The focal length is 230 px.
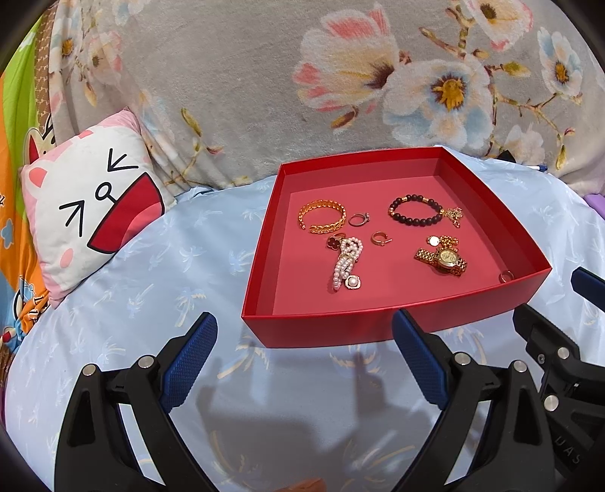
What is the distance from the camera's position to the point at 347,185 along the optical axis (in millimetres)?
328

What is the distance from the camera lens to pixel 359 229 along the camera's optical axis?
254 mm

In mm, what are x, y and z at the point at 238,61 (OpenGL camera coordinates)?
(-107, 308, -288)

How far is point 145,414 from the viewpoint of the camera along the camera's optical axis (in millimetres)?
39

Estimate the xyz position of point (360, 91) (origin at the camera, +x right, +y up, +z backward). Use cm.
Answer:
(9.5, 25.3, -31.2)

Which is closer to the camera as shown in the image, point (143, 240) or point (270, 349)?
point (270, 349)

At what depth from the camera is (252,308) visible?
0.154 metres

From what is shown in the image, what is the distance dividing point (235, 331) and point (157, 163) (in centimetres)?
49.8

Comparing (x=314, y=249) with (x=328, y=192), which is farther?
(x=328, y=192)

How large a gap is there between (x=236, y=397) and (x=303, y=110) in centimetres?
40.8

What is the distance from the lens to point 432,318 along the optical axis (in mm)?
131

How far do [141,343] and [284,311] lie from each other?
0.516 feet

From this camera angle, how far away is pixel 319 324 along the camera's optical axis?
136mm

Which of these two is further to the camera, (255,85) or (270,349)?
(255,85)

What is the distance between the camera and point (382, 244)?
22.8 centimetres

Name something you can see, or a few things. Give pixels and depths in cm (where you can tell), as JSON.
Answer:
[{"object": "red box", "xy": [378, 325], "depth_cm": 13.6}, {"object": "grey floral blanket", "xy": [246, 76], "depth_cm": 31.0}, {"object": "cartoon-face pillow", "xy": [83, 212]}, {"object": "gold bangle", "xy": [323, 217]}, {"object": "pale blue palm-print sheet", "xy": [132, 295], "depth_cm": 24.5}]

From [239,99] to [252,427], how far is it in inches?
17.70

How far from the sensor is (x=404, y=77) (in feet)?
0.905
